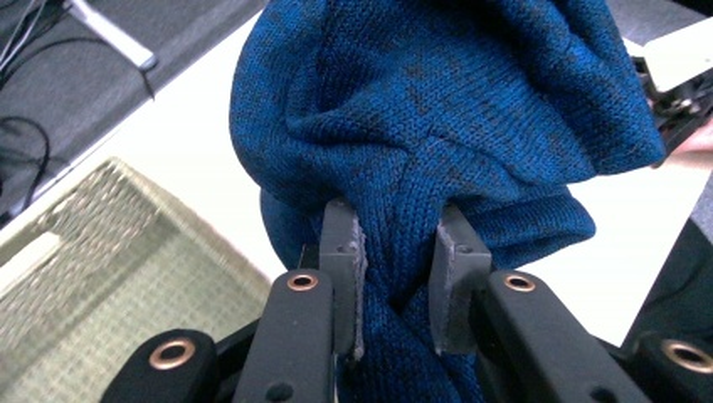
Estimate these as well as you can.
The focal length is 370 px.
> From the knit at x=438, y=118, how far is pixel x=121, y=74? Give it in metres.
approximately 1.600 metres
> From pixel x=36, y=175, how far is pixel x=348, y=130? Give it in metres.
approximately 1.535 metres
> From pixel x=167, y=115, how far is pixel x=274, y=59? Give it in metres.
approximately 0.444 metres
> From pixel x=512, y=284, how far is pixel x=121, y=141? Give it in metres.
approximately 0.515 metres
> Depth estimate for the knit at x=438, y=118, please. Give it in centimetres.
approximately 8.8 centimetres
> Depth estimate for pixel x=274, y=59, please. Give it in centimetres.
approximately 9.6 centimetres
